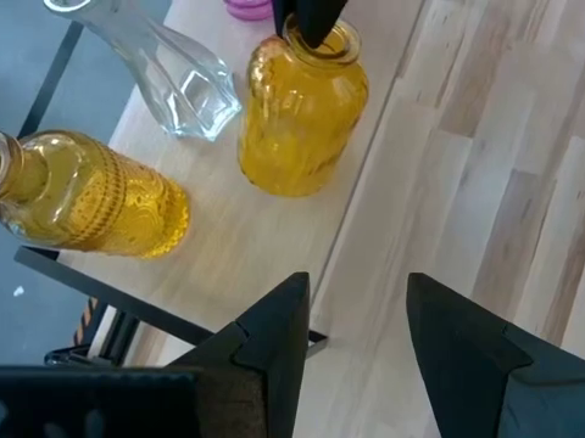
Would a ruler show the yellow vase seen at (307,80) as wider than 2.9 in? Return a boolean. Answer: False
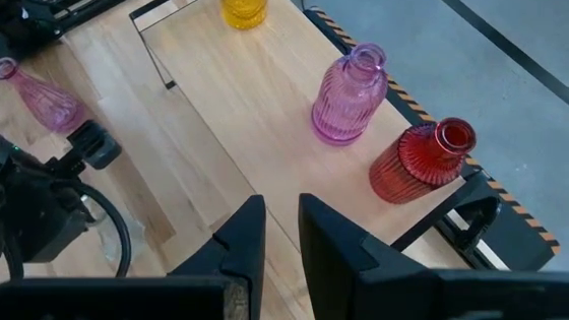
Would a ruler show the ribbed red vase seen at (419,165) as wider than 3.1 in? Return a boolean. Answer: False
